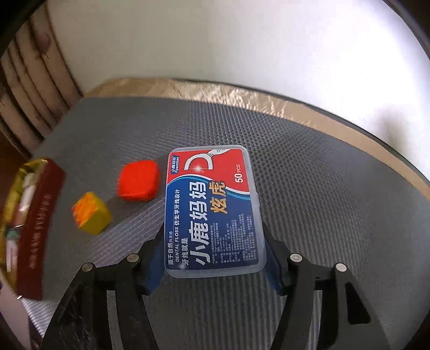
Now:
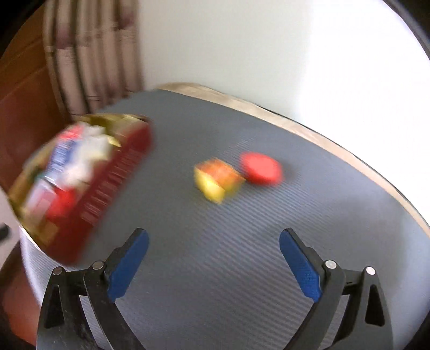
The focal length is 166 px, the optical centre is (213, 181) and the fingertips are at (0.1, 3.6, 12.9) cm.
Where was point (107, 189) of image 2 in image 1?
[37, 238]
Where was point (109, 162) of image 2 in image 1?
[32, 213]
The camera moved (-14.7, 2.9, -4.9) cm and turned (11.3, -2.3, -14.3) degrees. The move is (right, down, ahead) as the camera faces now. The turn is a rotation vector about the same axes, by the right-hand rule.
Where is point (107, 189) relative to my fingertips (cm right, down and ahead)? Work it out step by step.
Same point in image 1: (37, 238)
Lens distortion: too large to triangulate
Estimated depth ≈ 18.2 cm
Right of the camera ≈ -13.7 cm
Down from the camera ≈ 1.1 cm
Offset = (right, down, depth) - fingertips = (-13.7, 1.1, 18.2) - (0.1, 3.6, 12.9) = (-13.8, -2.5, 5.3) cm
Would the fingertips close on that exact spot? no
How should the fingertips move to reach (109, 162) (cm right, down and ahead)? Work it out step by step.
Same point in image 1: (32, 213)
Lens distortion: too large to triangulate
Estimated depth ≈ 18.2 cm
Right of the camera ≈ -13.5 cm
Down from the camera ≈ -2.4 cm
Offset = (right, down, depth) - fingertips = (-13.5, -2.4, 18.2) - (0.1, 3.6, 12.9) = (-13.6, -6.0, 5.3) cm
Would the fingertips close on that exact spot? no
